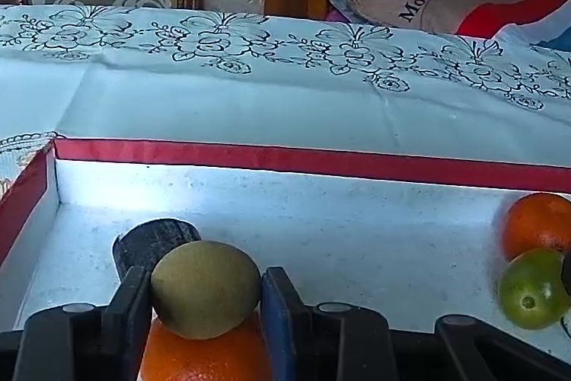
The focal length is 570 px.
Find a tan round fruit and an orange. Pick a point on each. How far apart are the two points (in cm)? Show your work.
Tan round fruit: pixel (205, 285), depth ≈ 14.2 cm
Orange: pixel (544, 220), depth ≈ 22.3 cm
Difference in the image plane ≈ 15.2 cm
Depth difference = 22.3 - 14.2 = 8.1 cm
Total distance = √(difference in the image plane² + depth difference²) = √(15.2² + 8.1²) = 17.2 cm
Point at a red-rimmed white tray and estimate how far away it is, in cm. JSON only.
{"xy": [400, 237], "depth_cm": 25.4}
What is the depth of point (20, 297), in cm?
20.8
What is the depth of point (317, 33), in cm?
50.6
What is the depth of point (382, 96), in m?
0.396
